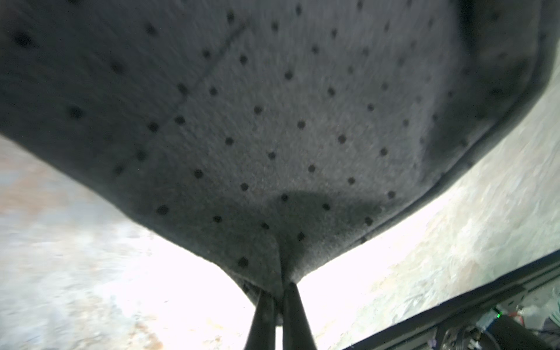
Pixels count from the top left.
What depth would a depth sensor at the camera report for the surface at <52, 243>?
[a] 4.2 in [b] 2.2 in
a
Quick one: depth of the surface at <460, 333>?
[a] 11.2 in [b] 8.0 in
a
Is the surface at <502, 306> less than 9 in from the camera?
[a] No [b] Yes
a
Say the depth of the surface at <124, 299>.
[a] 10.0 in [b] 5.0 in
b
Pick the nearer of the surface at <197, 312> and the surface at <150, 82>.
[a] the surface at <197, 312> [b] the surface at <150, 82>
b
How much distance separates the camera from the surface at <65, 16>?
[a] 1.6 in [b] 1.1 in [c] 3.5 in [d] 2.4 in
c
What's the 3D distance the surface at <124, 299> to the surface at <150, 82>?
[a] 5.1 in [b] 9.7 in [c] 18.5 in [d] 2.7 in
a
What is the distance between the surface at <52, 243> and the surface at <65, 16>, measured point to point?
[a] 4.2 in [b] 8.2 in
a
